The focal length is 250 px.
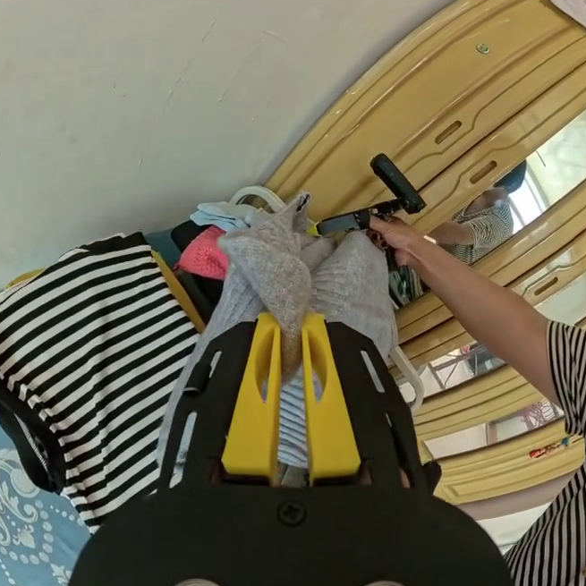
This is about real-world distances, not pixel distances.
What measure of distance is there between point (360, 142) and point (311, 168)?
0.199 metres

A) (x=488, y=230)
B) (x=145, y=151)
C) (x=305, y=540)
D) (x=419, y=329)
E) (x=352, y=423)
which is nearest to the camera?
(x=305, y=540)

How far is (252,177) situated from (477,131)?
77.6cm

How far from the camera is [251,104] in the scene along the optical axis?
0.577m

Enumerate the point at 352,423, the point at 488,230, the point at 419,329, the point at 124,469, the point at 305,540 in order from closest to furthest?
1. the point at 305,540
2. the point at 352,423
3. the point at 124,469
4. the point at 488,230
5. the point at 419,329

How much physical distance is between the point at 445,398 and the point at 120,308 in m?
1.165

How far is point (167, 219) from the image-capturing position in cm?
77.0

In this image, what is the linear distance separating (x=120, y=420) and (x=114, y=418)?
0.010 m

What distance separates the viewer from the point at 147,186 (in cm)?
58.7

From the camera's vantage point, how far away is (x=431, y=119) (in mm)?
596

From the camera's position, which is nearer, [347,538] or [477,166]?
[347,538]

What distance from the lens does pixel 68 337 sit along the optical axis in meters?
0.269

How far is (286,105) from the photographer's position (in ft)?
2.163

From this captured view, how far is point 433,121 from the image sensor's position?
1.955ft

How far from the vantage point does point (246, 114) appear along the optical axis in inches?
23.77

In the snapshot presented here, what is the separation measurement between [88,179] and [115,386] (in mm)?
456

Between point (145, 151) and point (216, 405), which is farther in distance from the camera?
point (145, 151)

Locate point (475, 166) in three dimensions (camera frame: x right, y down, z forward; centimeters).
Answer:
(53.9, -39.3, 58.5)

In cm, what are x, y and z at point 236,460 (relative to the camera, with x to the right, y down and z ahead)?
(-1.6, 4.6, 5.8)

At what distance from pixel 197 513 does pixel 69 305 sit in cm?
38.9

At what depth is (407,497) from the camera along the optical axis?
0.043 m

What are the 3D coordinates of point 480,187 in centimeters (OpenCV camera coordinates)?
(56.1, -33.4, 60.0)

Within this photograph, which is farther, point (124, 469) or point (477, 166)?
point (477, 166)
